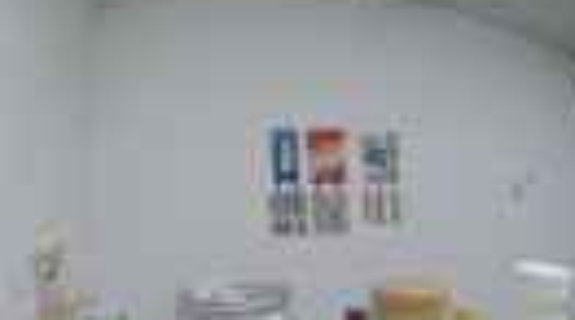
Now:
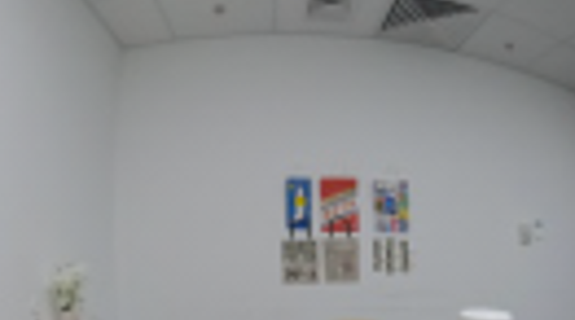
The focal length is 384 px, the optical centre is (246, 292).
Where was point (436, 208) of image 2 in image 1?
[427, 160]
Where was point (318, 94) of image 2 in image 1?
[302, 45]
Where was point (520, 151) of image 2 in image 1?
[510, 105]
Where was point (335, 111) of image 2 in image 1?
[321, 62]
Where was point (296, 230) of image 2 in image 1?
[283, 182]
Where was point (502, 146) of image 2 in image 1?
[493, 100]
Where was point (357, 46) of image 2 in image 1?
out of view
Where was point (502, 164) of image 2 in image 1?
[493, 117]
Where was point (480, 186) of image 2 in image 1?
[471, 139]
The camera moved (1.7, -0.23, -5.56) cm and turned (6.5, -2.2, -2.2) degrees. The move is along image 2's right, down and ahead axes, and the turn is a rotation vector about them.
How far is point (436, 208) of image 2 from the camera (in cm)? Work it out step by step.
Same point in image 1: (427, 160)
Lens distortion: too large to triangulate
Estimated depth ≈ 195.2 cm
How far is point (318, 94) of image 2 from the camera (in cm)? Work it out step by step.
Same point in image 1: (302, 45)
Lens distortion: too large to triangulate
Estimated depth ≈ 193.0 cm
